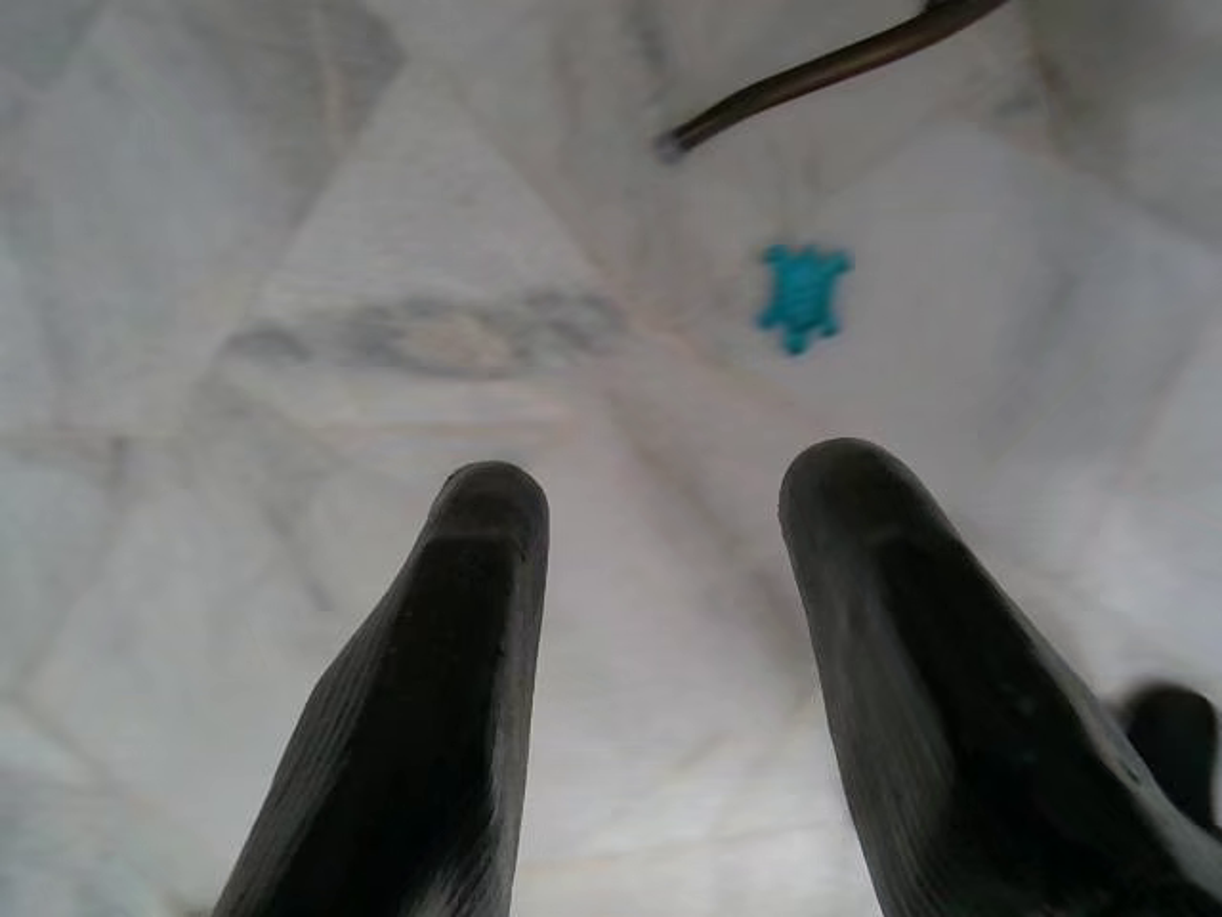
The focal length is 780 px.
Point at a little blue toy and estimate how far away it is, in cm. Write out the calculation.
Location: (808, 276)
Endpoints: (800, 355), (809, 246)
Span in the image = √((809 − 800)² + (355 − 246)²) = 109 px
Physical span ≈ 9.0 cm
Depth = focal length × physical span / span in the image = 780 × 9.0 / 109 = 64.4 cm
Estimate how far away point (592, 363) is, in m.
0.669
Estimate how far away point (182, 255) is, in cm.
80.8
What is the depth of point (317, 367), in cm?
73.5
